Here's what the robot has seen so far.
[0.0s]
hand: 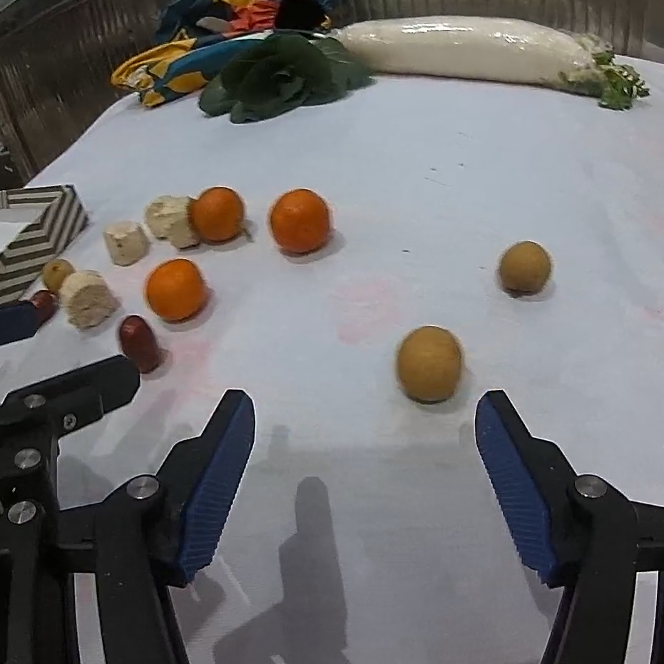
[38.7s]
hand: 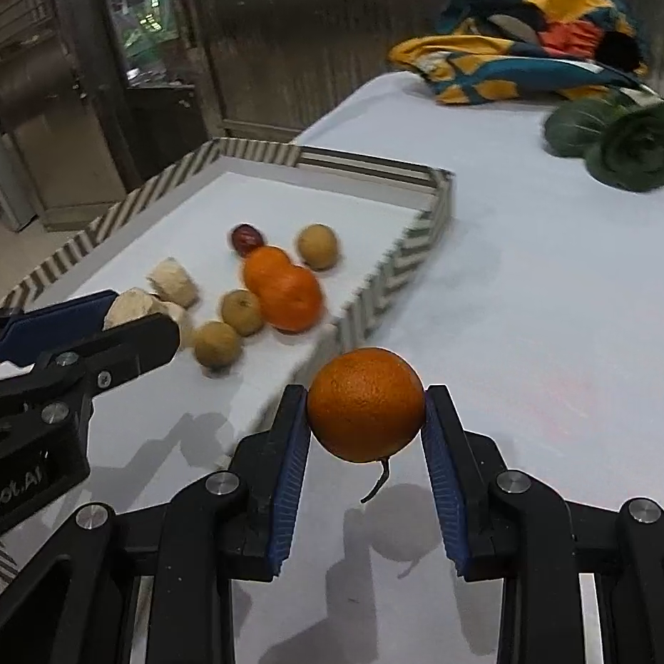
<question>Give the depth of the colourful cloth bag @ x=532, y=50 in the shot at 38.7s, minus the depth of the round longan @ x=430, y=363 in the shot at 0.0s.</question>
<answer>0.26 meters</answer>
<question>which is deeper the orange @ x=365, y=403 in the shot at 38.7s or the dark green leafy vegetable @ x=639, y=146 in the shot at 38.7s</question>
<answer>the dark green leafy vegetable</answer>
